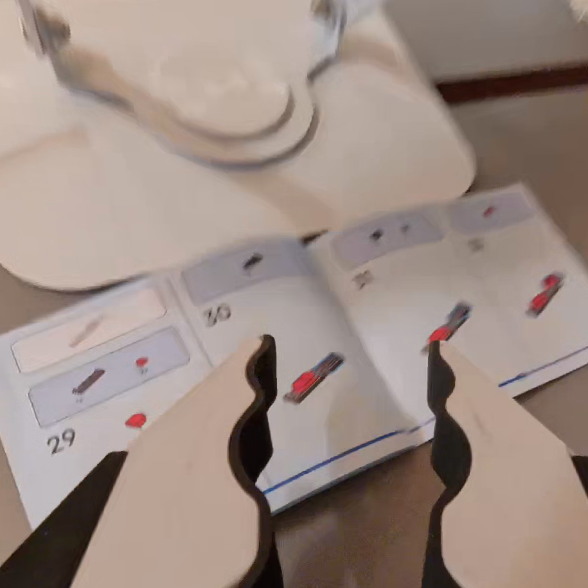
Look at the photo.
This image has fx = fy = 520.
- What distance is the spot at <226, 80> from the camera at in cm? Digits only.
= 27.8
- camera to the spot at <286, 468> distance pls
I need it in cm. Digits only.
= 17.3
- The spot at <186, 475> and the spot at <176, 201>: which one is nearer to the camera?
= spot at <186, 475>
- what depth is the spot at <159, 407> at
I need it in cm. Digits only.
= 18.6
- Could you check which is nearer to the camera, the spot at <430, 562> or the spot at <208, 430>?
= spot at <430, 562>
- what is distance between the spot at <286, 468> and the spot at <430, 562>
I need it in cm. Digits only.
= 10.2
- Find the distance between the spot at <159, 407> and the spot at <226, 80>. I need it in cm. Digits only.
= 16.6
